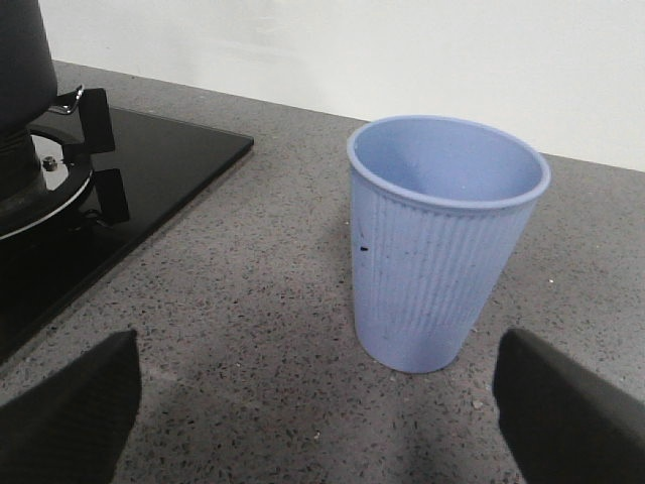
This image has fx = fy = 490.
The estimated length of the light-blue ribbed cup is 4 in.
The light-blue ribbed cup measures 3 in across.
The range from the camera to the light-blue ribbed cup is 10 in.
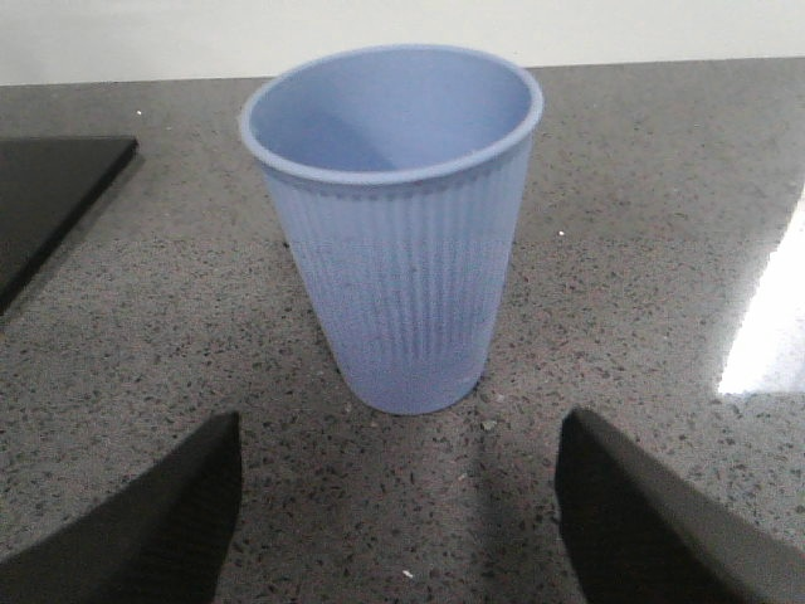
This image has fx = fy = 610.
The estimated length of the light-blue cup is 4 in.
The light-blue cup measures 3 in across.
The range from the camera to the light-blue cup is 8 in.
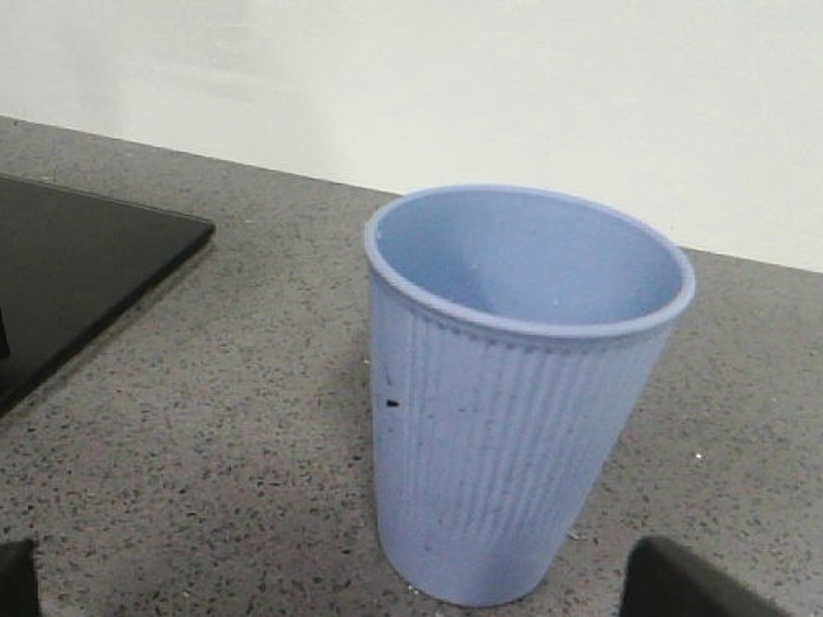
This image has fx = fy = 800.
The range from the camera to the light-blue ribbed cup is 10 in.
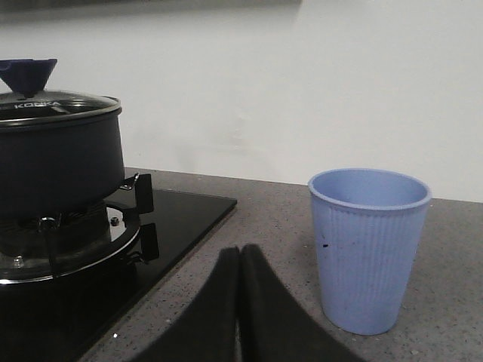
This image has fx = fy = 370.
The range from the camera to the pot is 13 in.
